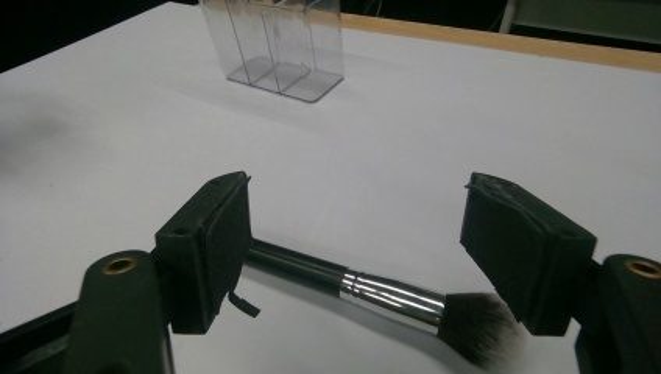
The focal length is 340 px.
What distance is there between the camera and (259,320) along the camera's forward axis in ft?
0.593

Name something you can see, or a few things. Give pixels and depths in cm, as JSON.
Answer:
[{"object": "makeup brush", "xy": [374, 299], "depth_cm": 16.6}]

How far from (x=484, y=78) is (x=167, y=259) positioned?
1.107ft

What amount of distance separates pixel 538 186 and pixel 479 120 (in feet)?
0.260

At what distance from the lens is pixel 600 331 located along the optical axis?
0.062m

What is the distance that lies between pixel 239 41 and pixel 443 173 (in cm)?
22.7

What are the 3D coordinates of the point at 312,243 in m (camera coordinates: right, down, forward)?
(-0.011, 0.036, 0.212)

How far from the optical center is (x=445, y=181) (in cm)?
23.8

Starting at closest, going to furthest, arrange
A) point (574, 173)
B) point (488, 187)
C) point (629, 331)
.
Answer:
point (629, 331) < point (488, 187) < point (574, 173)

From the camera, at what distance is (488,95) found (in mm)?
306

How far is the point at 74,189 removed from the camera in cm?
27.1

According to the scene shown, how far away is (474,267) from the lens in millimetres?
190

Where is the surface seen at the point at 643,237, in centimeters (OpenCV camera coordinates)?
(17.9, 2.9, 19.2)

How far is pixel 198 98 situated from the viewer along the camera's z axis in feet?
1.158

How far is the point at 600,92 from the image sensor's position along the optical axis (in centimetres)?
29.3

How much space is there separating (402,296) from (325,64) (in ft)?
0.749

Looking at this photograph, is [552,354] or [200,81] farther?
[200,81]

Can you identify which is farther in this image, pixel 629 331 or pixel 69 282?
pixel 69 282
